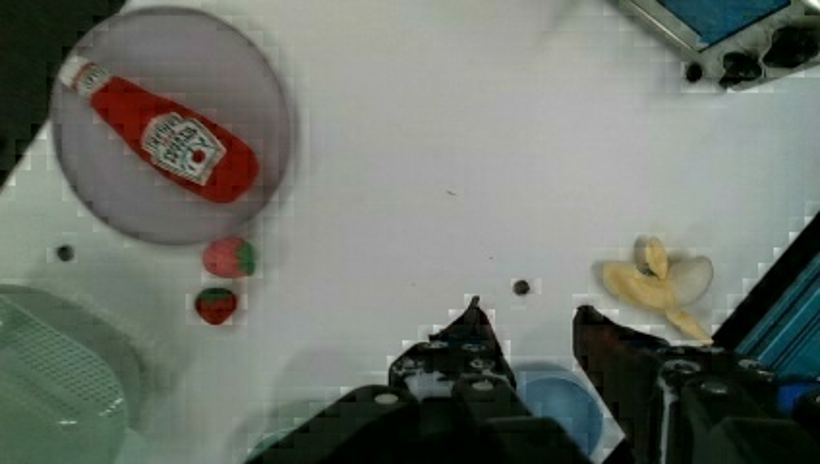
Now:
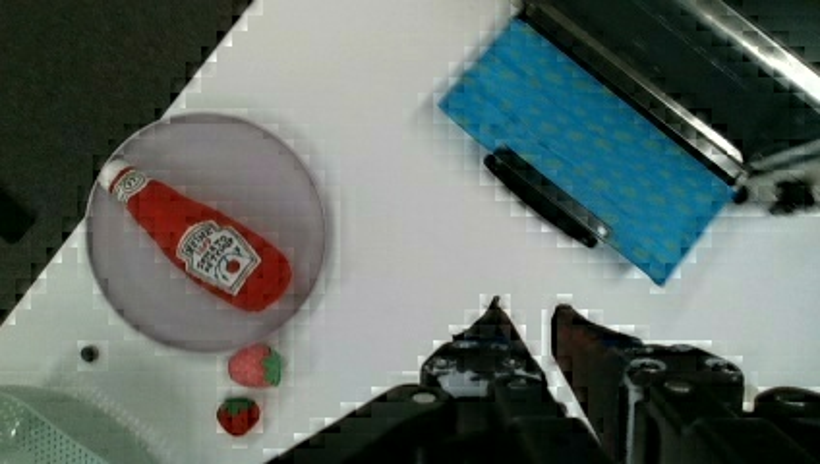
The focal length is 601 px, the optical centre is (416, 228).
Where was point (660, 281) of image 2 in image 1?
hidden
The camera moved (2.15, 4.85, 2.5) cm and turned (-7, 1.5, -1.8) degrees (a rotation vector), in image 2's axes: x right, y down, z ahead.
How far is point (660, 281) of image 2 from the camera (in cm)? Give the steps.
In image 1: hidden, so can't triangulate
Depth ~ 52.4 cm
